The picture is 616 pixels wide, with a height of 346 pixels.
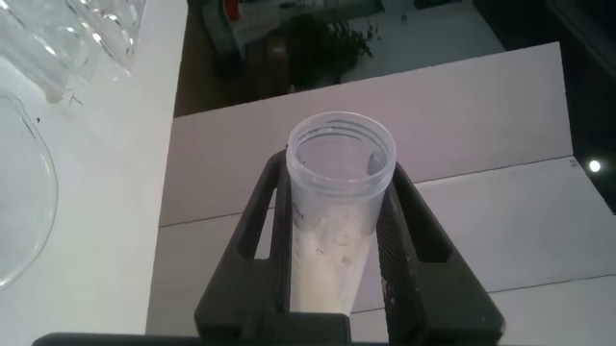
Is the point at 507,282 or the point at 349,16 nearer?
the point at 507,282

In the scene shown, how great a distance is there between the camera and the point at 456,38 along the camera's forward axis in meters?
3.639

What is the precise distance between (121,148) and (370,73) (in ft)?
11.686

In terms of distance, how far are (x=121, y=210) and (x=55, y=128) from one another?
0.095m

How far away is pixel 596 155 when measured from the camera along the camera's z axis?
2794 millimetres

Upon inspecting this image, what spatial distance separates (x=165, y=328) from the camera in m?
1.013

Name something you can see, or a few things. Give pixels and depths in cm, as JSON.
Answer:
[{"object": "tube", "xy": [331, 239], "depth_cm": 11.3}]

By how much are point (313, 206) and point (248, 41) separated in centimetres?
371.8

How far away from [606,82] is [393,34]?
209.9cm

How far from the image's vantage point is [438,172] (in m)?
1.185

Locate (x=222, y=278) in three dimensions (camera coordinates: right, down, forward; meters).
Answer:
(-0.019, 0.024, 0.072)

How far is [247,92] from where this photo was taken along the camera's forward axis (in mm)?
3483

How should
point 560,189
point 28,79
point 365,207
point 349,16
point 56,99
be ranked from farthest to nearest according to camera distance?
point 349,16 > point 560,189 > point 56,99 > point 28,79 > point 365,207

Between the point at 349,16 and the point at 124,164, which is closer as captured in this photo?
the point at 124,164

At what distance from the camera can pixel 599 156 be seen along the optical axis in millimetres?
2777

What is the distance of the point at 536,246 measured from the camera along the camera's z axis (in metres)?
1.015

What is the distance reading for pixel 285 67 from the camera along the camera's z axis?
3475 millimetres

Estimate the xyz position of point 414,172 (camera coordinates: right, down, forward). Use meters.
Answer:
(0.412, -0.016, 1.183)
